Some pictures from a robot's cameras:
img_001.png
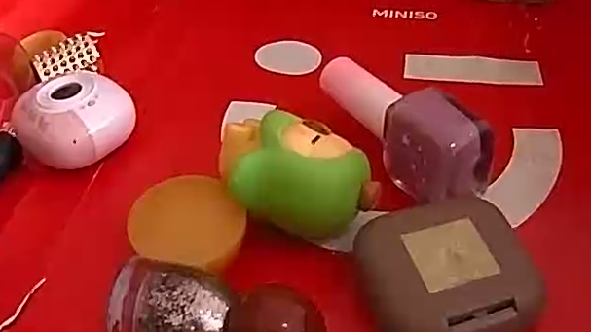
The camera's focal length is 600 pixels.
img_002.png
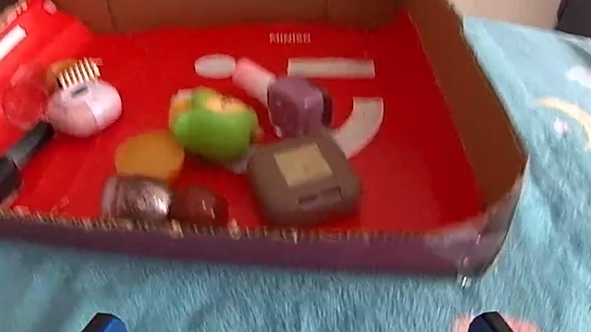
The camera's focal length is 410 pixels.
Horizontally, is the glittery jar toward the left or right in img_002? left
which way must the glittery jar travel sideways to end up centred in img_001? right
